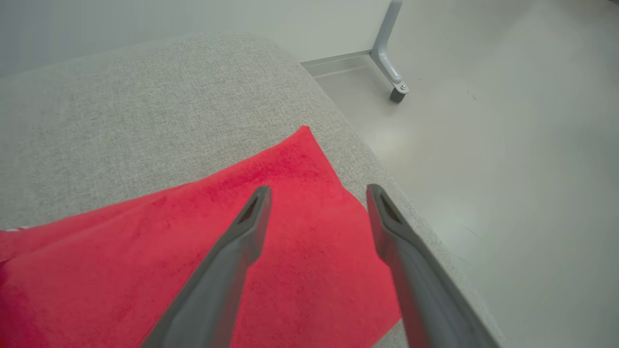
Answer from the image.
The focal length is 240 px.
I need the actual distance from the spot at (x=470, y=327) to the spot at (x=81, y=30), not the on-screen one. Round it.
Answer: 58 centimetres.
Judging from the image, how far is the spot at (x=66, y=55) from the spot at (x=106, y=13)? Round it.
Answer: 11 centimetres.
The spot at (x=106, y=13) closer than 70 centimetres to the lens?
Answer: Yes.
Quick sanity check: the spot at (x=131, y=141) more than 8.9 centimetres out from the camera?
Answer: Yes.
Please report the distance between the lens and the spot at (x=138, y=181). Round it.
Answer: 17 centimetres.
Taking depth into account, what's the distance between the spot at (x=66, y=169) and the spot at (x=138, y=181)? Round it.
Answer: 5 centimetres.
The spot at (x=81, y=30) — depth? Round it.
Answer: 37 centimetres.
